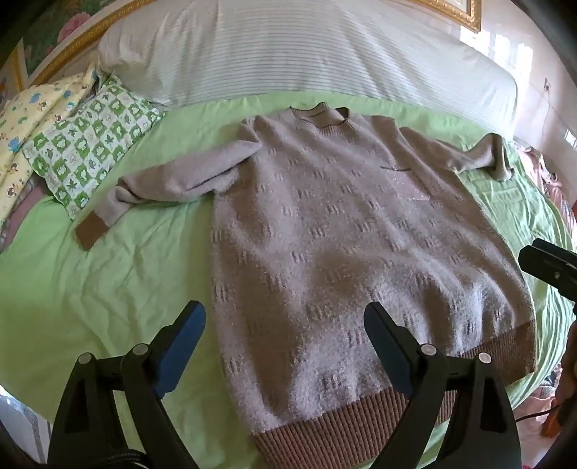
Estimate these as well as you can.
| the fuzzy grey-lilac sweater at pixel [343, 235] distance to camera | 11 inches |
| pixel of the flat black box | not in frame |
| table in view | false |
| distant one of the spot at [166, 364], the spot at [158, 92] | the spot at [158, 92] |
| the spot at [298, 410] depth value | 7 inches |
